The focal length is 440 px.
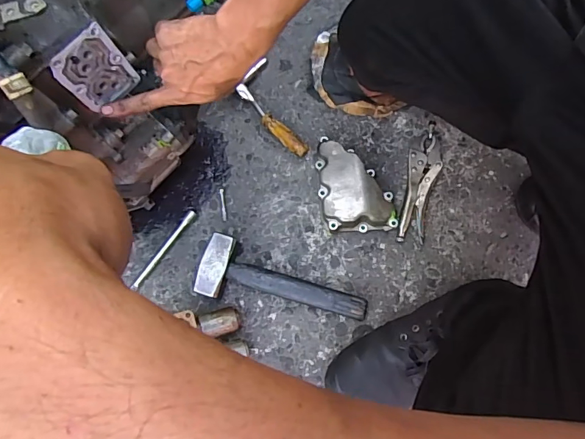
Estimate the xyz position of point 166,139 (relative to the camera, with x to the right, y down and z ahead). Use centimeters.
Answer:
(-15.5, -9.9, 55.6)

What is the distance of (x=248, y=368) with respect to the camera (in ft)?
0.298

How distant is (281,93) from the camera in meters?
0.735

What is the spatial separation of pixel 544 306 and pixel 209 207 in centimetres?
53.8

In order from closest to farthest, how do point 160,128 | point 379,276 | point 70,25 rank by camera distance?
point 70,25 → point 160,128 → point 379,276

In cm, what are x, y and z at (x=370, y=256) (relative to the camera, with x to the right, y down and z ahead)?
(11.8, 5.6, 65.8)

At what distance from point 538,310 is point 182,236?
1.792 ft

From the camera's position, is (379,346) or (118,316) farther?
(379,346)

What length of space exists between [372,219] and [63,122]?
396 millimetres

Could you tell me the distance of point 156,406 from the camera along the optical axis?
3.11 inches

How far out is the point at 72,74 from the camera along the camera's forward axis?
0.455 metres

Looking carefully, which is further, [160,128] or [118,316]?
[160,128]

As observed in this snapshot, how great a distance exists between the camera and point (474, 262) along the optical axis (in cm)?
63.8

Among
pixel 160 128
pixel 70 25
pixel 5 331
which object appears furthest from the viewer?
pixel 160 128

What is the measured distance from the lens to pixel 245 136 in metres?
0.728

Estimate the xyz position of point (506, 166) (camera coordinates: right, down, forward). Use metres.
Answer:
(0.334, -0.082, 0.668)

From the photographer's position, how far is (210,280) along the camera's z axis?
63.8 centimetres

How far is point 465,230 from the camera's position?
65.2 cm

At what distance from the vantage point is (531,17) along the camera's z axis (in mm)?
412

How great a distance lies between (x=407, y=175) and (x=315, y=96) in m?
0.202

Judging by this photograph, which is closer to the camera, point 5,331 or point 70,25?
point 5,331

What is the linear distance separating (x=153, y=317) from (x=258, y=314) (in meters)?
0.583

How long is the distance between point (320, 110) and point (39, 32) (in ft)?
1.343
